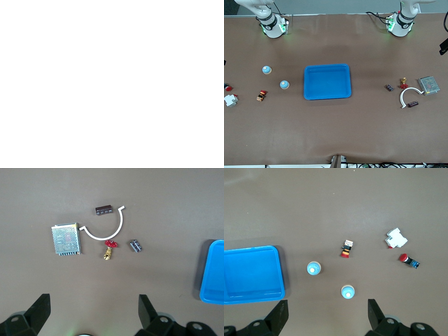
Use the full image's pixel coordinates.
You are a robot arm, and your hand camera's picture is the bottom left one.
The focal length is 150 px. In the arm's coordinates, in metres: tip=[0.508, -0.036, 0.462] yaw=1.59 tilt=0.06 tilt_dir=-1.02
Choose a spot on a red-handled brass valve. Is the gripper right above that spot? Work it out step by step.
Red-handled brass valve: pixel (109, 249)
Spot straight below the gripper: (107, 247)
Gap right in the picture ≈ 0.009 m
Gap up in the picture ≈ -0.005 m
Picture right, in the arm's axes = (cos(yaw), sin(yaw)) = (cos(1.59), sin(1.59)) = (-0.019, 1.000)
Picture up, in the arm's axes = (-sin(yaw), cos(yaw)) = (-1.000, -0.019)
Move = gap right · picture right + gap up · picture up = 0.009 · (-0.019, 1.000) + (-0.005) · (-1.000, -0.019) = (0.005, 0.009) m
Target = tip + move = (0.508, -0.036) + (0.005, 0.009) = (0.513, -0.027) m
Distance to move = √(0.005² + 0.009²) = 0.010 m
Lined up (within 0.02 m)? 0.010 < 0.02, so yes
